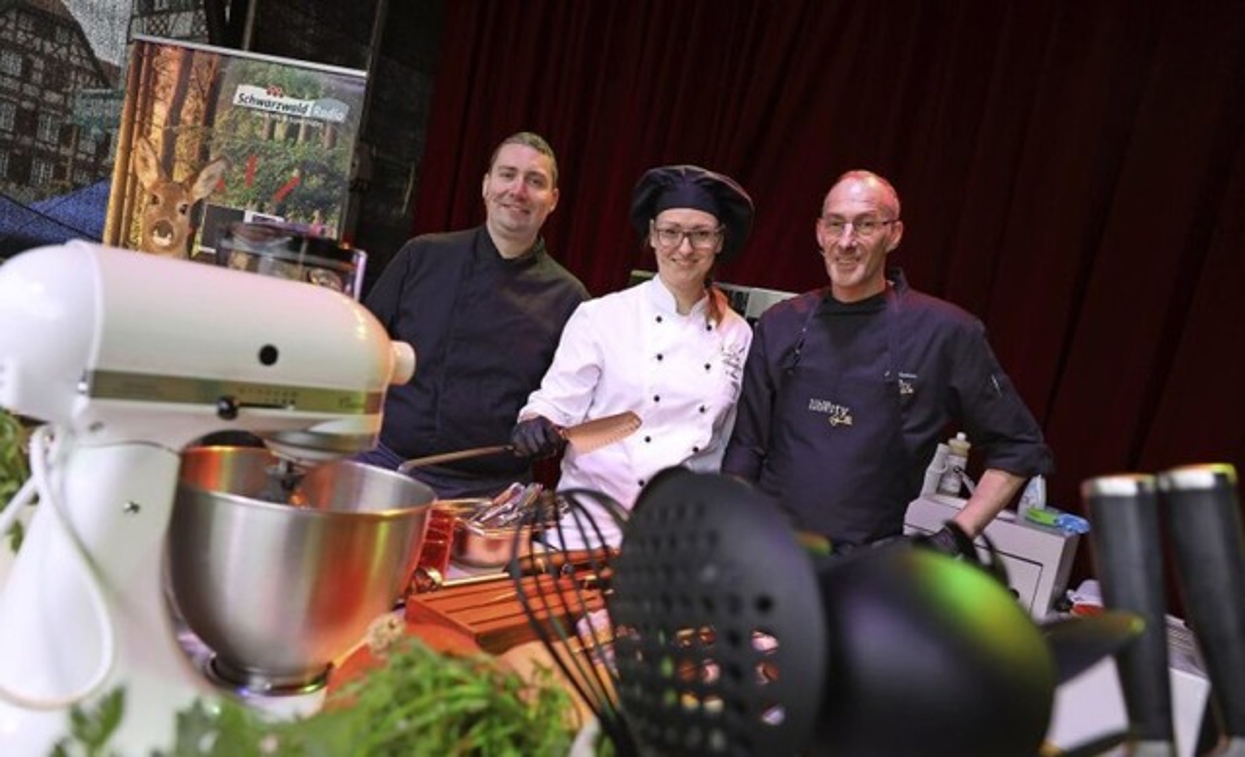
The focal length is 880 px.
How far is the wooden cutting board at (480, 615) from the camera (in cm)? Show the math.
Edges: (406, 619), (518, 599)
True size ~ 11.3 cm
Apparent size = sqrt((518 - 406)**2 + (619 - 599)**2) = 114 px
Distance from the camera = focal length * true size / apparent size = 880 * 11.3 / 114 = 87.2 cm
